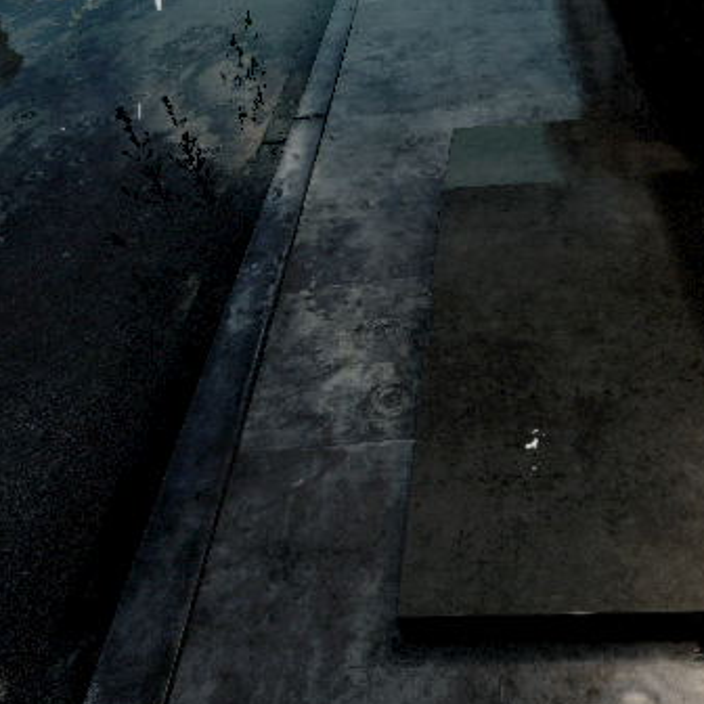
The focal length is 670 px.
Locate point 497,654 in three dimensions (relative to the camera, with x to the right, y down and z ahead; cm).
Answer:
(57, 115, 254)

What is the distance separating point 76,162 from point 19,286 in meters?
2.22

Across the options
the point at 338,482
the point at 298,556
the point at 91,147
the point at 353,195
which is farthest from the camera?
the point at 91,147

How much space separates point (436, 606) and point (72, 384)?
3.14 meters

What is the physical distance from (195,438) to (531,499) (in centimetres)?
183

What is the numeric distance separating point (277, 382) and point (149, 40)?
8481mm

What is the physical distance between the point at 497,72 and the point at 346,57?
76.5 inches

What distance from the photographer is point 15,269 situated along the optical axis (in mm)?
5998

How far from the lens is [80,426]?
14.5 feet

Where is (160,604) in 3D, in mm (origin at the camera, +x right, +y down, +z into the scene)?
(-768, 1051, 3030)

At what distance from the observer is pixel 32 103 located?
29.8 ft

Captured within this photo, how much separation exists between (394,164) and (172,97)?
4049 mm

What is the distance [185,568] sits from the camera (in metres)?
3.13

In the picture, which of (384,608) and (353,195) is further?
(353,195)

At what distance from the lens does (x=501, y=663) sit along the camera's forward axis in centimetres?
251

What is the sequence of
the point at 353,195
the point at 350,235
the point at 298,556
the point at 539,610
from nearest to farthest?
the point at 539,610 → the point at 298,556 → the point at 350,235 → the point at 353,195

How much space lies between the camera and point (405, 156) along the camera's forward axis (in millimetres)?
5737

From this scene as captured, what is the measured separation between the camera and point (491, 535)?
265 cm

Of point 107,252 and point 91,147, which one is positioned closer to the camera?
point 107,252

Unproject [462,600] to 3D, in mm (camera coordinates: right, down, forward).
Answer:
(422, 920, 2491)

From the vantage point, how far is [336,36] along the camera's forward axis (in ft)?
27.6

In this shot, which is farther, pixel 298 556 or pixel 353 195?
pixel 353 195

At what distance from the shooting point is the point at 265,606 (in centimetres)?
293
